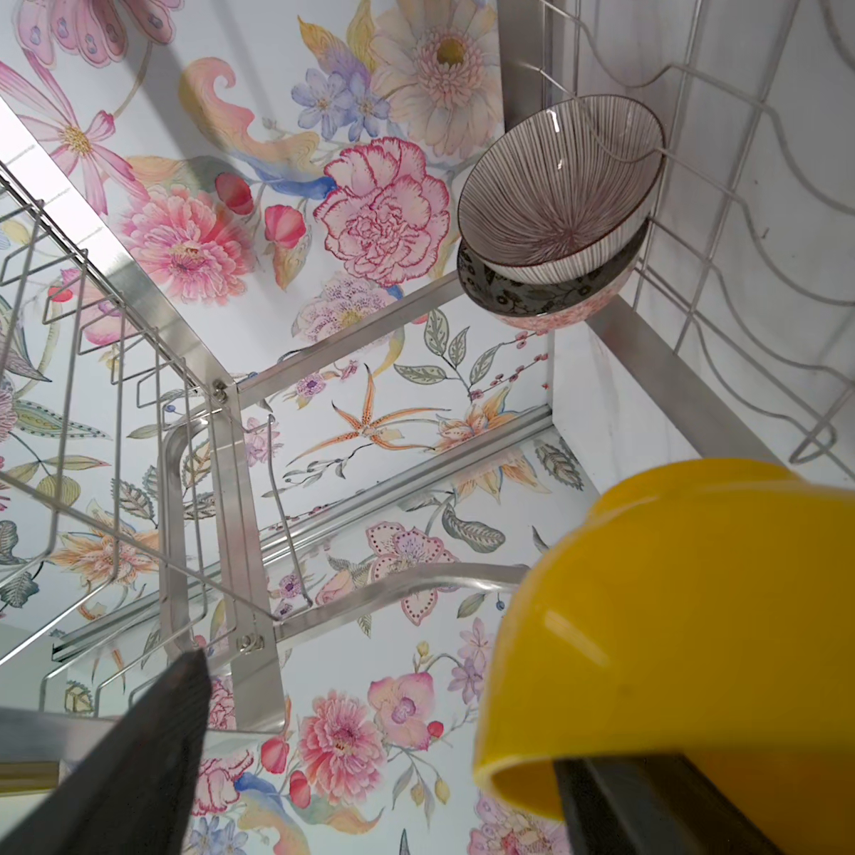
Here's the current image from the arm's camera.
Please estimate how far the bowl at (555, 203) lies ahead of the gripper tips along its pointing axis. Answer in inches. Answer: 10.5
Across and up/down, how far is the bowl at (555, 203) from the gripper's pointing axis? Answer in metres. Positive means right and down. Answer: (0.115, -0.062)
